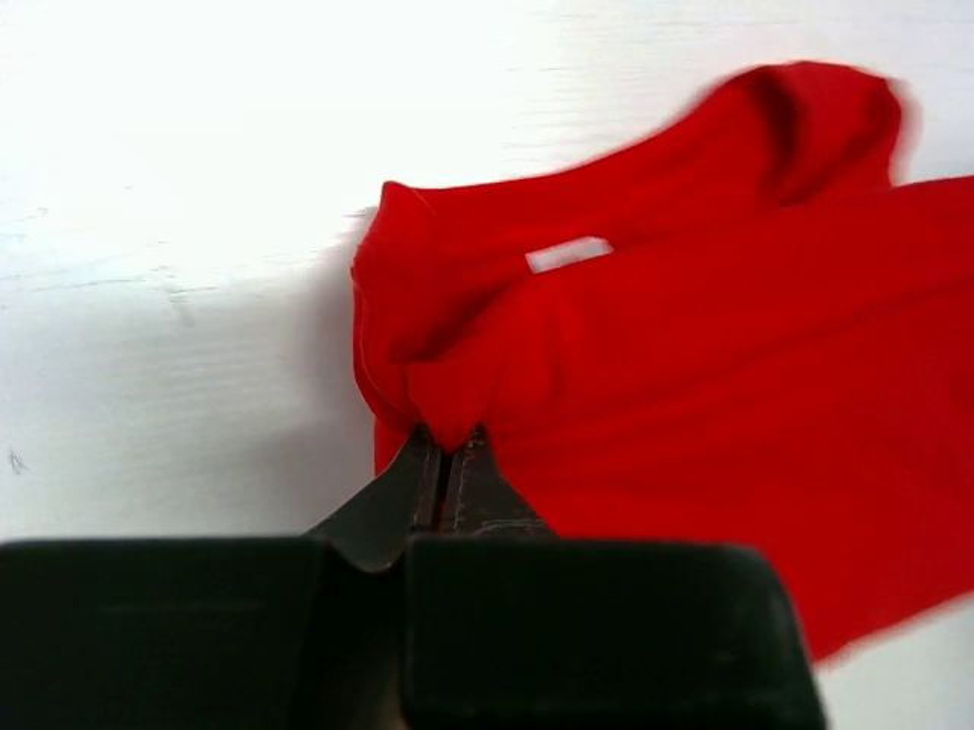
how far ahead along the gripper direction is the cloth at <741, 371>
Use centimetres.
5.0
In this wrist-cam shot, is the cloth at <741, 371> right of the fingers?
yes
